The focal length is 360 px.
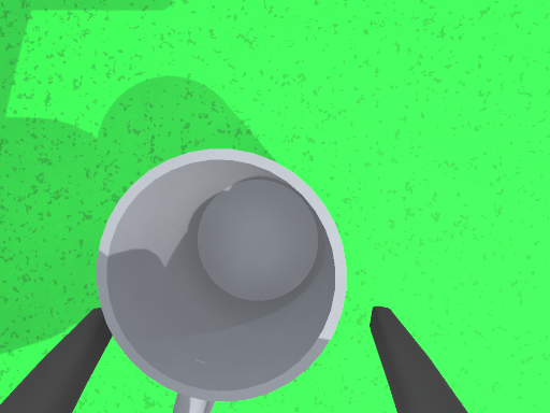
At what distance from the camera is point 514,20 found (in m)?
0.181

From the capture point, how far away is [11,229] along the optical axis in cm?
20.1

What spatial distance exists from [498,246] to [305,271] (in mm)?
100

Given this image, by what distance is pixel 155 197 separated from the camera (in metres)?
0.113

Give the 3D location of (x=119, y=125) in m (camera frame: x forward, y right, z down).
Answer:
(0.196, -0.085, -0.044)

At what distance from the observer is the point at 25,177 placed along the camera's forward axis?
0.200 metres

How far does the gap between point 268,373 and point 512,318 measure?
0.148 metres

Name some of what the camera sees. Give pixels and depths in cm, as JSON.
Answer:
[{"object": "mug", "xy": [220, 276], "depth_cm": 18.9}]

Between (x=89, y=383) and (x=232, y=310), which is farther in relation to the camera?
(x=89, y=383)

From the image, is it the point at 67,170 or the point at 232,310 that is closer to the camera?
the point at 232,310

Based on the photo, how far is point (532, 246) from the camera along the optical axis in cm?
18.2

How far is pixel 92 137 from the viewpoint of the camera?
0.197 m

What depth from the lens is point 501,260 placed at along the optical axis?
0.183 m

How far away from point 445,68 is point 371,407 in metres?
0.181

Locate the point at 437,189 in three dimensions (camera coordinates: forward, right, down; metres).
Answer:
(0.185, 0.084, -0.009)

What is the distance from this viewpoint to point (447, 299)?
185 mm

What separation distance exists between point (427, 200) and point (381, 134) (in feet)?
0.135
